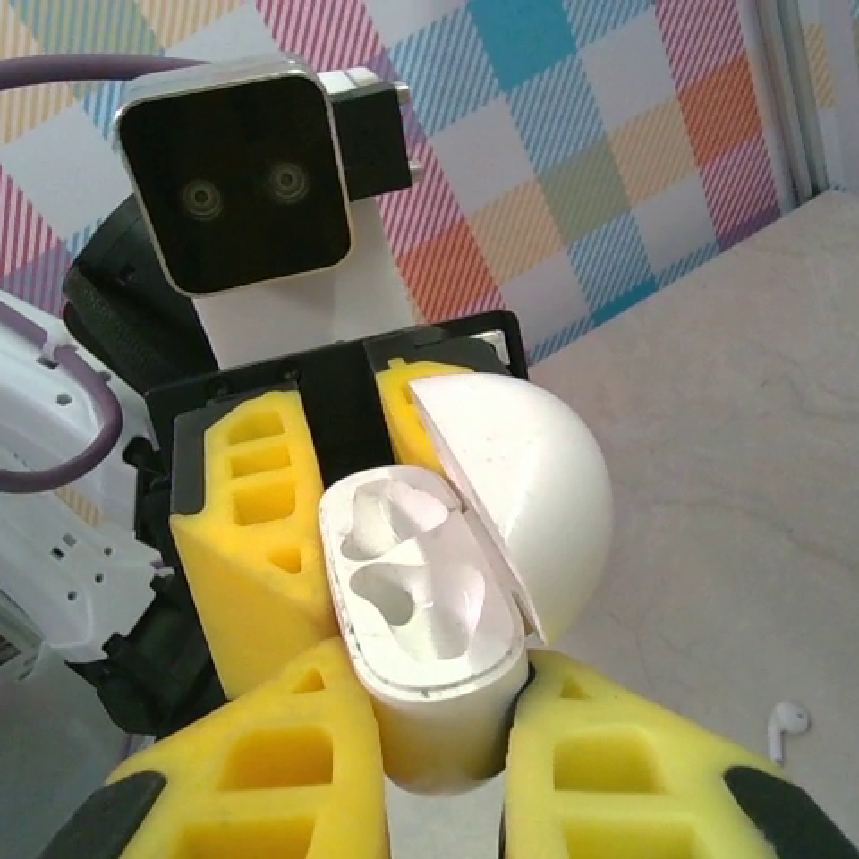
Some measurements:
Horizontal centring requires the white earbud to move toward the left.
In image terms, the vertical direction the white earbud must move to reach the white charging case @ (473, 559) is up.
Carrying the white charging case @ (473, 559) to the white earbud means a horizontal move to the right in the frame.
Pushing the white earbud to the white charging case @ (473, 559) moves it, in depth from the camera, closer
